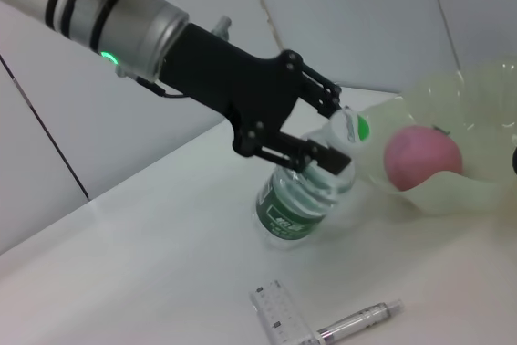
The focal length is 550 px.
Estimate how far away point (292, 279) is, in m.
0.474
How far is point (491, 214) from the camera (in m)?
0.443
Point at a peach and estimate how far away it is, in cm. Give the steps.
Location: (423, 155)
Edges: (384, 165), (455, 144)
Size in the image = sqrt((455 - 384)^2 + (165 - 144)^2) = 74 px
True size ≈ 6.2 cm
Depth = focal length * true size / size in the image = 550 * 6.2 / 74 = 46.1 cm
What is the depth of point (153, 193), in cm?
77.8
